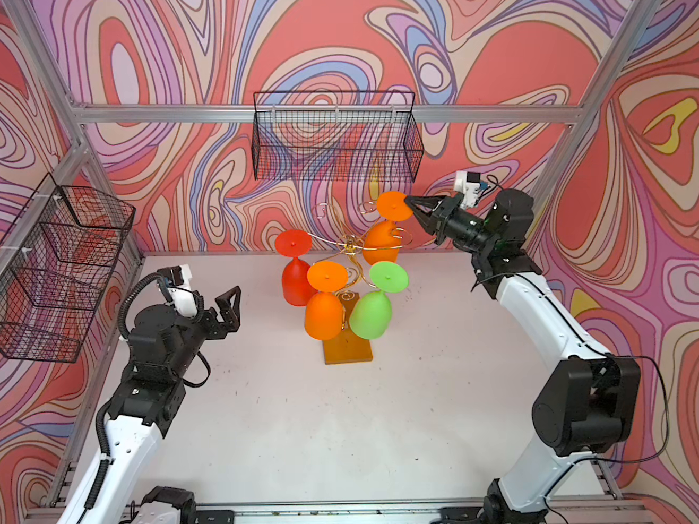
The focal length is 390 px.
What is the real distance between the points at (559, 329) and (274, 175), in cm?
80.2
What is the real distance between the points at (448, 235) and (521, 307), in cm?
20.2
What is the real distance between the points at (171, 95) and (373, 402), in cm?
86.7
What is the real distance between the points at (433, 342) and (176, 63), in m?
0.929
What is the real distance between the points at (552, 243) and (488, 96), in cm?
43.5
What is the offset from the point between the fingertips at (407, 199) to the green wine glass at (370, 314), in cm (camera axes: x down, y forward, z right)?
23.2, 1.5, -7.2
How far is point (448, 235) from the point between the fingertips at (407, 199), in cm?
11.4
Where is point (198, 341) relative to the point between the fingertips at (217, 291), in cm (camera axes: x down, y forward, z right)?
8.2, -10.6, -0.8
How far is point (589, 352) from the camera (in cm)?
49.5
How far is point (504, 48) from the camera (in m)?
0.848
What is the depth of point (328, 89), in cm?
92.2
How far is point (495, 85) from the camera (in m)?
0.921
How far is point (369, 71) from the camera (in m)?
0.894
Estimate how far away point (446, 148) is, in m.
1.035
